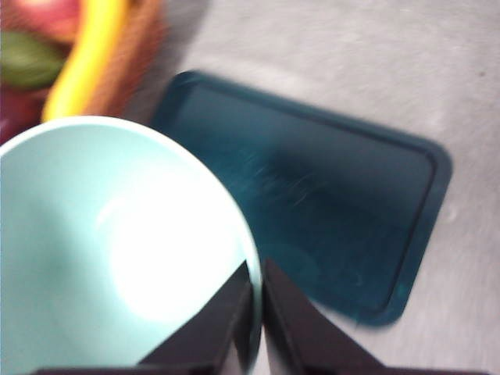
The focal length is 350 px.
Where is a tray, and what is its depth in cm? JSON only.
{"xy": [312, 195], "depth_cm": 30.1}
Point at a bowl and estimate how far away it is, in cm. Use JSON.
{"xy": [102, 249], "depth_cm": 16.6}
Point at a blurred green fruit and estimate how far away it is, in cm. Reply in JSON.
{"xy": [27, 58], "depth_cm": 33.0}
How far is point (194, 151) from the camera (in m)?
0.335
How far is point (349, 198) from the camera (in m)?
0.295
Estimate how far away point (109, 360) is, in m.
0.151
